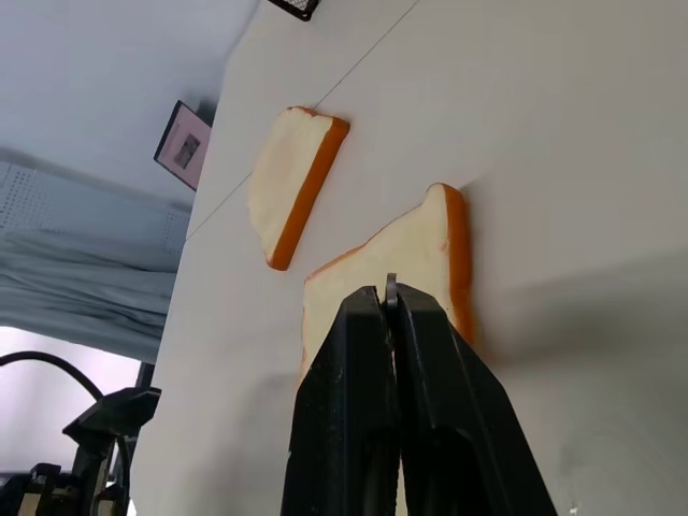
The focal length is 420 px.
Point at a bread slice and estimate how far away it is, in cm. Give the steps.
Location: (295, 161)
Edge pixels: (261, 239), (316, 114)
Size in pixels = sqrt((316 - 261)^2 + (239 - 114)^2) = 137 px
Physical size ≈ 10.3 cm
Depth = focal length * physical size / size in pixels = 420 * 10.3 / 137 = 31.6 cm
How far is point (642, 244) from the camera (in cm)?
10.4
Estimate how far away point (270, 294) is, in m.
0.319
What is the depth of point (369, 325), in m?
0.076
